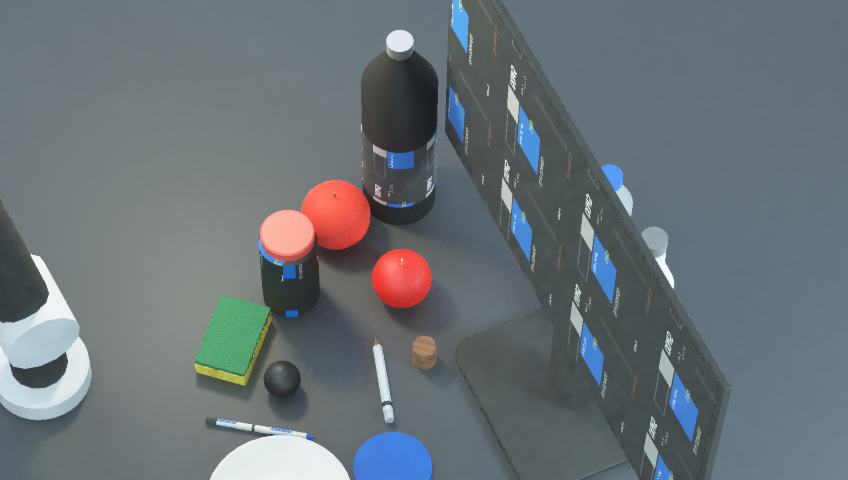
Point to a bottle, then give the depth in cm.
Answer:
[399,132], 285.0 cm

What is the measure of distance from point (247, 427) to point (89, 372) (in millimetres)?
194

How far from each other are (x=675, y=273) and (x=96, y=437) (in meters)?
0.709

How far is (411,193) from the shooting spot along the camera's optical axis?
2.962 meters

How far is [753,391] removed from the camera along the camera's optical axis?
2900 mm

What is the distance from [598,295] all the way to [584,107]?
58.3 centimetres

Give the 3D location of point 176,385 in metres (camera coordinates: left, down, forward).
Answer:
(0.286, 0.168, 2.896)

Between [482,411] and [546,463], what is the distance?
0.099 m

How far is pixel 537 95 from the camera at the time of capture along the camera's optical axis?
252.5cm

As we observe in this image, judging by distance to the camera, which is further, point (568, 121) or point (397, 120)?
point (397, 120)

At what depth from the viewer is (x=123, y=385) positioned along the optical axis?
2895 mm

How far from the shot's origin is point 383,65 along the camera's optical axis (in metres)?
2.801

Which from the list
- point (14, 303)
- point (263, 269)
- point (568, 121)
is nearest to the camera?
point (568, 121)

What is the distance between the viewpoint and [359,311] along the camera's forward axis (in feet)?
9.684

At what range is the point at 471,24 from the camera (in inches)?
104.48

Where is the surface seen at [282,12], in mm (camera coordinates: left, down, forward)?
(180, -289, 3186)

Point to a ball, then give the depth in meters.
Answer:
(282, 379), 2.856 meters

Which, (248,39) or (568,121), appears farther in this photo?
(248,39)

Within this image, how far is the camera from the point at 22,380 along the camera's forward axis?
111.96 inches
